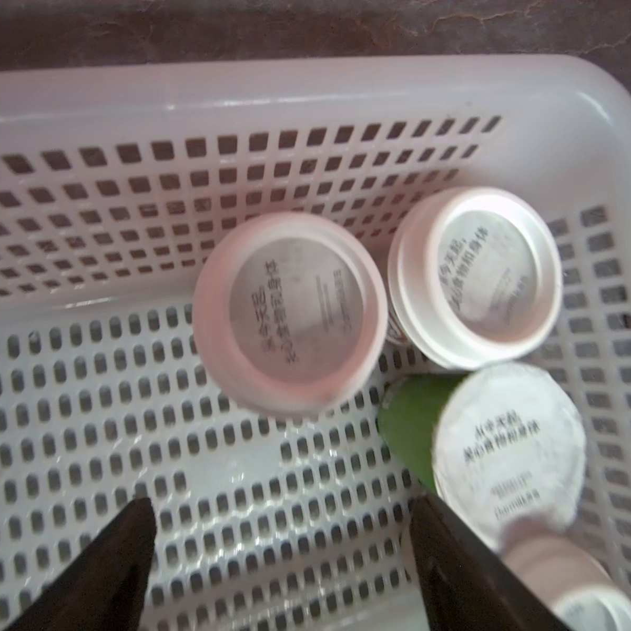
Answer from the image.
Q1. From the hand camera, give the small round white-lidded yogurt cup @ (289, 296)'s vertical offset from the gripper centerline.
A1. 33 mm up.

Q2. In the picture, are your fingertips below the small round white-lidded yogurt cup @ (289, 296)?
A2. Yes.

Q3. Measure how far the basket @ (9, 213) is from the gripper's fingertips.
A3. 128 mm.

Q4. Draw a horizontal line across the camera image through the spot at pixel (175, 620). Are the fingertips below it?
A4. No.

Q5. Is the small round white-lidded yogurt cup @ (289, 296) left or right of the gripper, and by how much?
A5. 2 mm to the right.

